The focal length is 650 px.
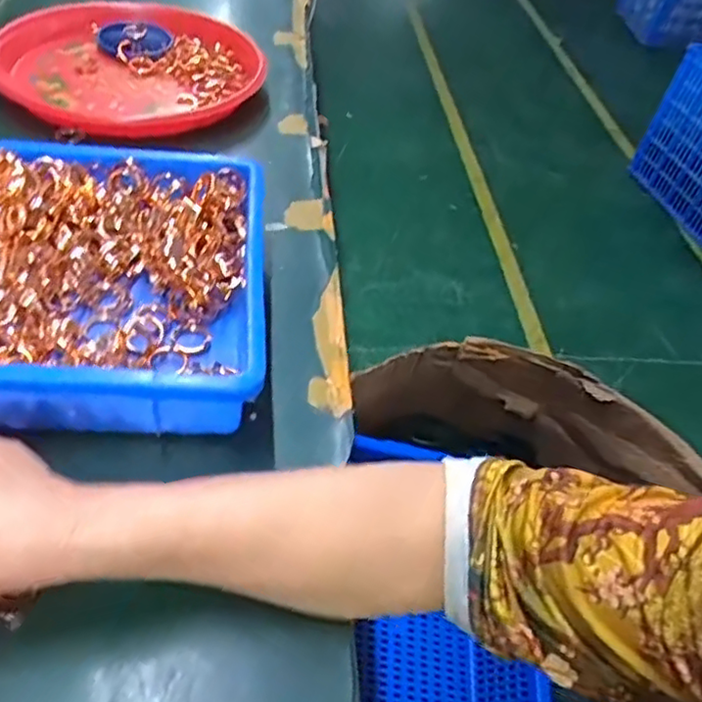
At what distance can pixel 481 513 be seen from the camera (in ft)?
1.021

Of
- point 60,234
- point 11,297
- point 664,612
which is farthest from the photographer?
point 60,234

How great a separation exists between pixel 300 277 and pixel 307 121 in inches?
9.58

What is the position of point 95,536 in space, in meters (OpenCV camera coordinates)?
(-0.110, 0.079, 0.268)

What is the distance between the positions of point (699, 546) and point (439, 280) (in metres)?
1.455

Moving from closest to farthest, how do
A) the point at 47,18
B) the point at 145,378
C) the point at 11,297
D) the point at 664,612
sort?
the point at 664,612 < the point at 145,378 < the point at 11,297 < the point at 47,18

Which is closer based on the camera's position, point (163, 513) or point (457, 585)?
point (163, 513)

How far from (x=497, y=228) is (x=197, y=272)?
56.17 inches

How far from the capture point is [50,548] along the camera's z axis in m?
0.265

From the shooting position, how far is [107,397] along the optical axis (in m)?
0.355

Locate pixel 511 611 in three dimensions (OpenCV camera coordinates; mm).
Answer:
(72, 119, 301)

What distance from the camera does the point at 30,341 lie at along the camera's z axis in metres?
0.410

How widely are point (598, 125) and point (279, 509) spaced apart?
2.232 meters

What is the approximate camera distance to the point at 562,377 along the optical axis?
3.045 feet

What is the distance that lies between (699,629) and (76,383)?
0.996 feet

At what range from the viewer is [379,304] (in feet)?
4.854

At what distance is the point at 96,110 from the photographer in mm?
625

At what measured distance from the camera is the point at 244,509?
29.7 centimetres

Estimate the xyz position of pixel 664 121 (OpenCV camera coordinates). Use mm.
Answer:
(994, -731, 2165)

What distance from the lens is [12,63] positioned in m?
0.635

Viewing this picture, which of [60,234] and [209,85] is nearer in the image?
[60,234]

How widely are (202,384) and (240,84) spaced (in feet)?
1.522

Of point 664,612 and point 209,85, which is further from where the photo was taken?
point 209,85
